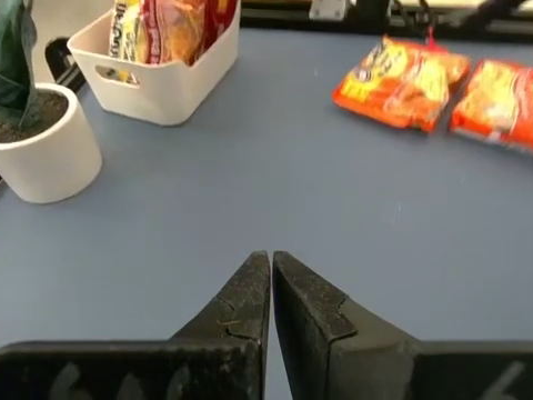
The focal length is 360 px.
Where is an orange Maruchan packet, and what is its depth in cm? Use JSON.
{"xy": [393, 89], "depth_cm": 38.6}
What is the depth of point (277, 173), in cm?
35.8
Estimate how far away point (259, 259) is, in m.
0.099
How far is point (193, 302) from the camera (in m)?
0.278
